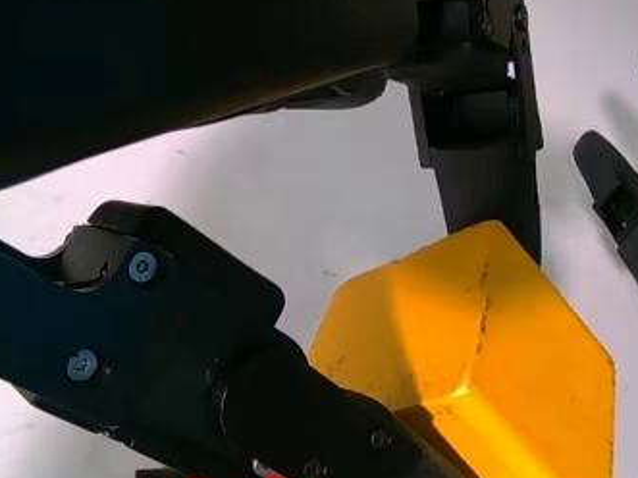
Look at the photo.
pixel x=45, y=199 camera distance = 26 cm
pixel x=14, y=417 camera distance = 22 cm
pixel x=224, y=195 camera distance = 30 cm
pixel x=58, y=471 camera distance = 22 cm
